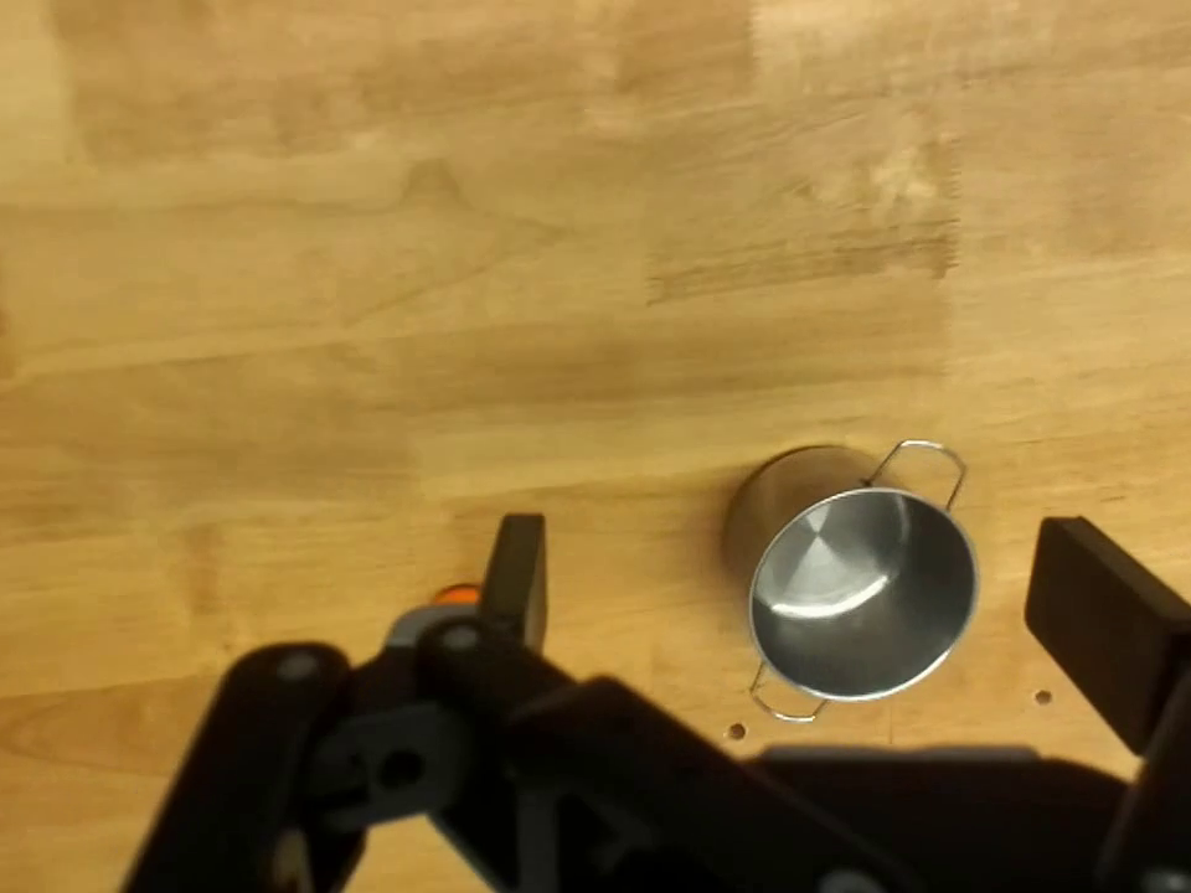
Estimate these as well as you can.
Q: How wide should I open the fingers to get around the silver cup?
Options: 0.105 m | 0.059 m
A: 0.105 m
